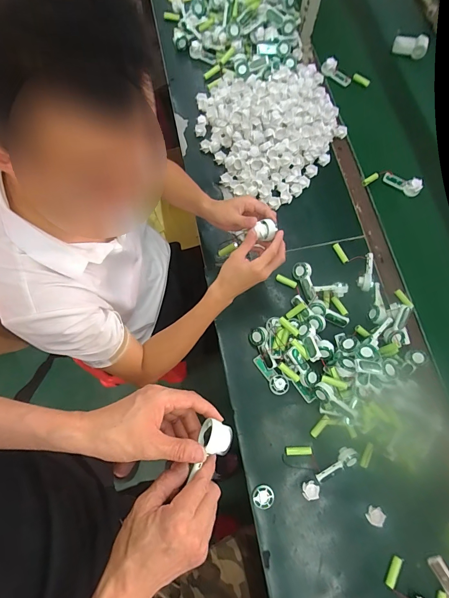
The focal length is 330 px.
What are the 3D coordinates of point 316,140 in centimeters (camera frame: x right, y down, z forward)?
(23.9, -41.1, 87.3)

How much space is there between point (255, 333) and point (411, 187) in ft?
1.869

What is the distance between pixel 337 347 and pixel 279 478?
291 mm

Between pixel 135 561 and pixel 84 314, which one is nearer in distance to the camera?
pixel 135 561

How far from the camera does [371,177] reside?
0.884m

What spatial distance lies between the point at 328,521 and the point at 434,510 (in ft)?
0.632

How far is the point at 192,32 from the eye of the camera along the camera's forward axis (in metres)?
1.023

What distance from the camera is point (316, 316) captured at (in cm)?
73.2

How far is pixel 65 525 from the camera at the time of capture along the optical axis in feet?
1.255

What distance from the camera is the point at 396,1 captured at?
146.6 centimetres

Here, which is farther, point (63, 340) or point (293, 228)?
point (293, 228)

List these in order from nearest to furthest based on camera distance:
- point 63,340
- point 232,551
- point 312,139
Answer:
point 63,340 < point 232,551 < point 312,139

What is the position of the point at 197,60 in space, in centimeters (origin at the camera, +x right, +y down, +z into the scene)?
(-8.1, -72.9, 103.5)

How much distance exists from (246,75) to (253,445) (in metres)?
0.981

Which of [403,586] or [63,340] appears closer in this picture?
[63,340]

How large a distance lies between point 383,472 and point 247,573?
39.1cm

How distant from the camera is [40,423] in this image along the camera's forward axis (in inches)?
13.47

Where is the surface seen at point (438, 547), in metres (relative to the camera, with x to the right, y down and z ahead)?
(0.386, 0.450, 0.592)

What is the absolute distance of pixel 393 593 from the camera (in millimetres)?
591

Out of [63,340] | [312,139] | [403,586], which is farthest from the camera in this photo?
[312,139]

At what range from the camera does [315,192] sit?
867 millimetres

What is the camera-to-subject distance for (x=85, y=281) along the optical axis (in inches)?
21.29

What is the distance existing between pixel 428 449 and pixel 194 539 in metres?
0.513
